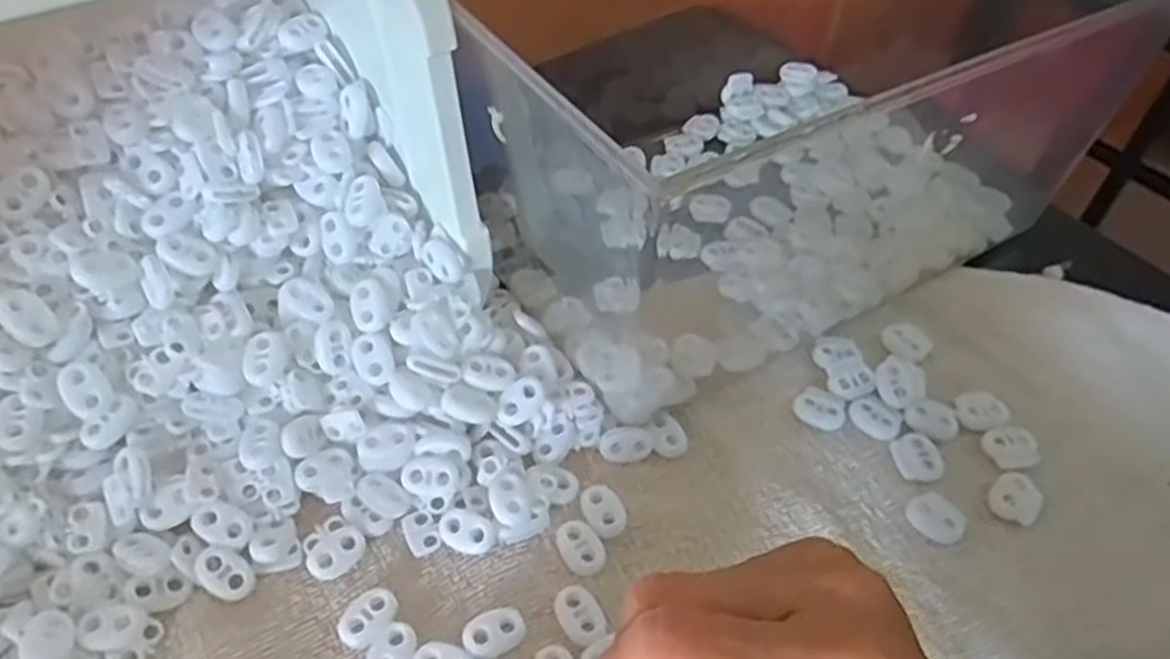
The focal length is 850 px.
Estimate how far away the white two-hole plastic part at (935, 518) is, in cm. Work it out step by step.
Edges: (911, 499), (959, 540)
Actual size ≈ 2.5 cm
Size in pixels = √((959 - 911)² + (540 - 499)²) = 63 px
Depth = focal length × actual size / size in pixels = 850 × 2.5 / 63 = 33.7 cm
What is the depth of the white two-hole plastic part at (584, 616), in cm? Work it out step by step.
Edges: (563, 588), (594, 642)
Actual size ≈ 2.2 cm
Size in pixels = √((594 - 563)² + (642 - 588)²) = 62 px
Depth = focal length × actual size / size in pixels = 850 × 2.2 / 62 = 30.2 cm
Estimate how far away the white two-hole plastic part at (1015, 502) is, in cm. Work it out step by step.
Edges: (991, 486), (1041, 510)
Actual size ≈ 2.3 cm
Size in pixels = √((1041 - 991)² + (510 - 486)²) = 55 px
Depth = focal length × actual size / size in pixels = 850 × 2.3 / 55 = 35.5 cm
